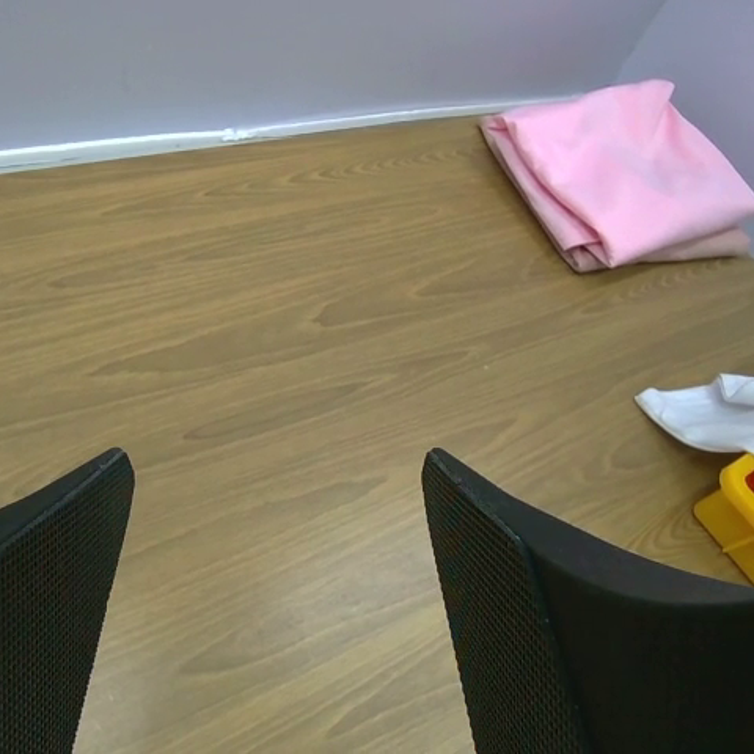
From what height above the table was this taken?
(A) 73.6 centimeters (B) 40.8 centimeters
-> (B)
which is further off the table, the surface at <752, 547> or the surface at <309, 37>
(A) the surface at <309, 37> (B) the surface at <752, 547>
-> (A)
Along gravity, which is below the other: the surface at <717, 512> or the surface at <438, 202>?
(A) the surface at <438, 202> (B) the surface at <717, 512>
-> (A)
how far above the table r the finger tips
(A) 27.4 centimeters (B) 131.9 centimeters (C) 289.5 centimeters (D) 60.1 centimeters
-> (A)
